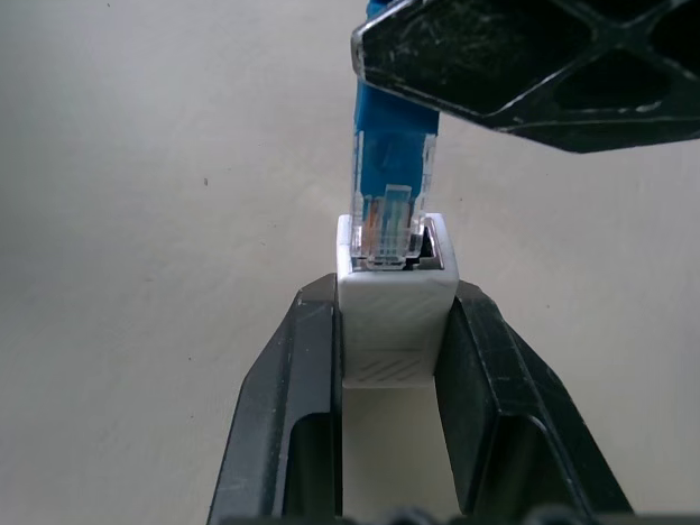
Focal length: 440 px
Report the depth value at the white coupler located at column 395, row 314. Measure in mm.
79 millimetres
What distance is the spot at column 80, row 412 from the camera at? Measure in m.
0.093 metres
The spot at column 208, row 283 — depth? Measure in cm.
10.9 centimetres
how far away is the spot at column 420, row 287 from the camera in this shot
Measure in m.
0.076 metres
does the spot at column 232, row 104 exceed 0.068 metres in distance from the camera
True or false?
true
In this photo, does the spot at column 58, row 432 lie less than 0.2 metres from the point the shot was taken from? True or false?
true
